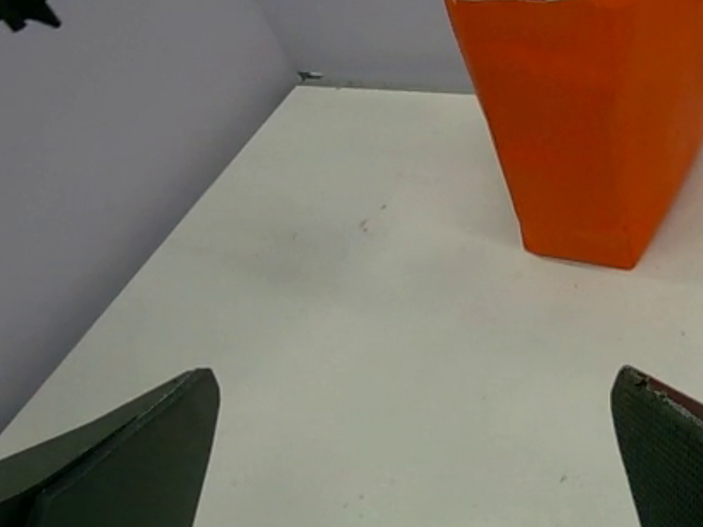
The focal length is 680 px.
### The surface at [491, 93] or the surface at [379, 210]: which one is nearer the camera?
The surface at [491, 93].

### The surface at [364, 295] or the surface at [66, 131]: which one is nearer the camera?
The surface at [364, 295].

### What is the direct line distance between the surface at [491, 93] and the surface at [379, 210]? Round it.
0.28 metres.

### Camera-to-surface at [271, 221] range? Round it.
0.88 metres.

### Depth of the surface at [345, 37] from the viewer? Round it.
0.99 metres.

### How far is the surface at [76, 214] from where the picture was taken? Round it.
0.90 metres.

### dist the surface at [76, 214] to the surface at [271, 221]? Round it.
0.25 metres.

